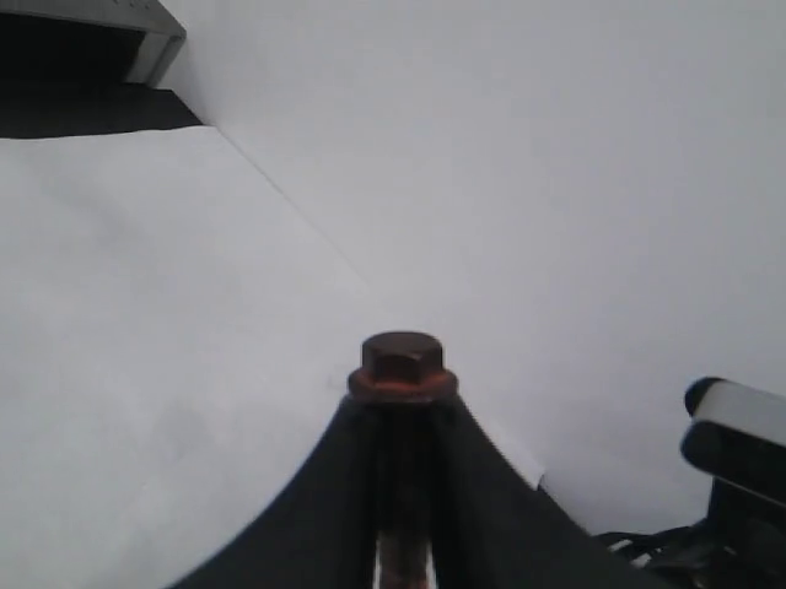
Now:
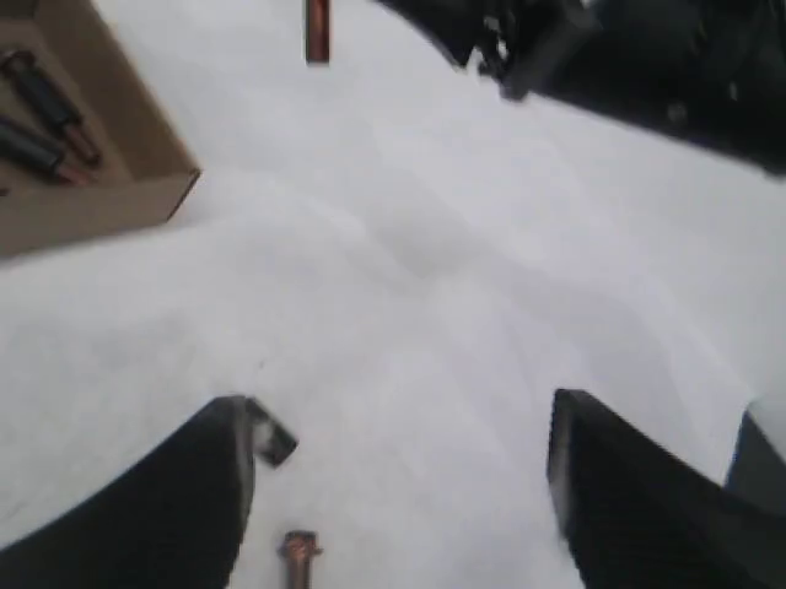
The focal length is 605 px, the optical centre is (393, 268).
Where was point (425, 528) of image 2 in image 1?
out of view
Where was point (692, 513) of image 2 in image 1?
on the gripper
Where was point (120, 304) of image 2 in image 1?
out of view
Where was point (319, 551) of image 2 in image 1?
out of view
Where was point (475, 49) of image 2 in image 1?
moved
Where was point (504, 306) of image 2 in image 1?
hidden
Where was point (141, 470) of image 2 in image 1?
on the gripper
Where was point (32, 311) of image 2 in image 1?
out of view
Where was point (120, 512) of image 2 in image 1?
on the gripper
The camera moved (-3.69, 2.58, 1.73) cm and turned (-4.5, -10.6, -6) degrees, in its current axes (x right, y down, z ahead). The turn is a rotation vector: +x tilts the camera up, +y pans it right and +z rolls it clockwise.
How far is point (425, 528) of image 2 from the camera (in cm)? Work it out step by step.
In image 1: out of view, so can't triangulate
Estimated depth ≈ 37.2 cm
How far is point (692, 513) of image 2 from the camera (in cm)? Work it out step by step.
In image 1: it moves with the camera, so can't triangulate
Estimated depth ≈ 7.5 cm
